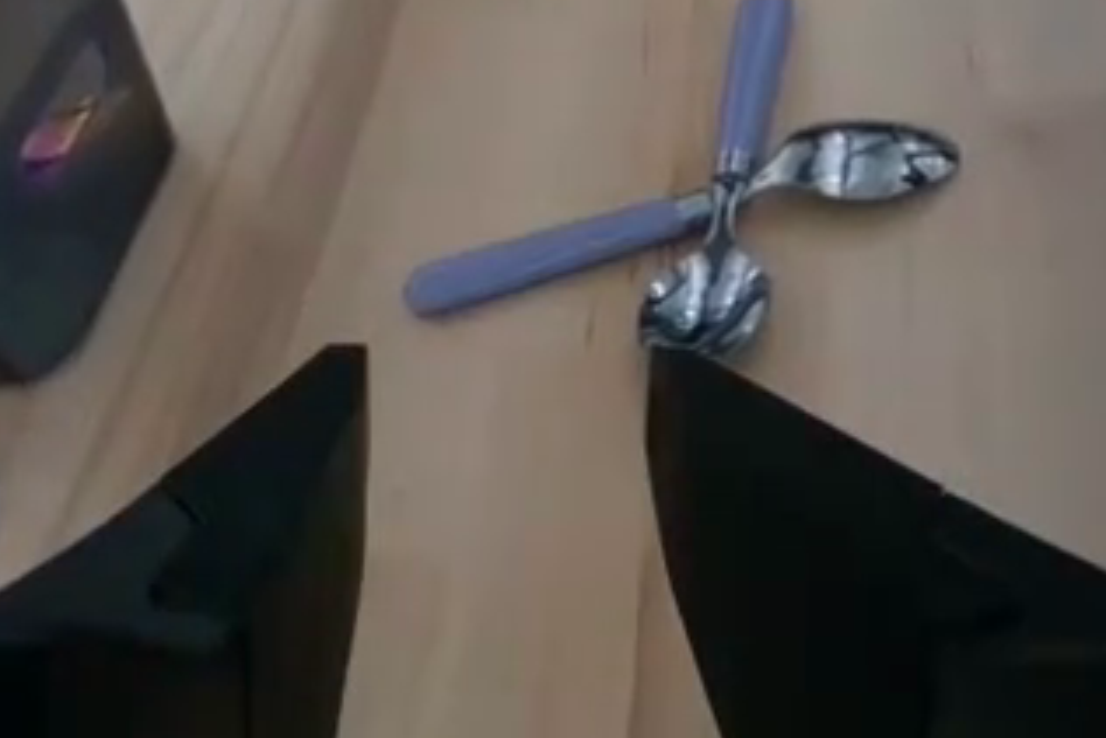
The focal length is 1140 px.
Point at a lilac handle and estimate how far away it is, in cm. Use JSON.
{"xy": [509, 267], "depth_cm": 33.9}
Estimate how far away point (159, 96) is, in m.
0.45
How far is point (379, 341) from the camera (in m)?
0.34
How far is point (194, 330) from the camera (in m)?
0.36
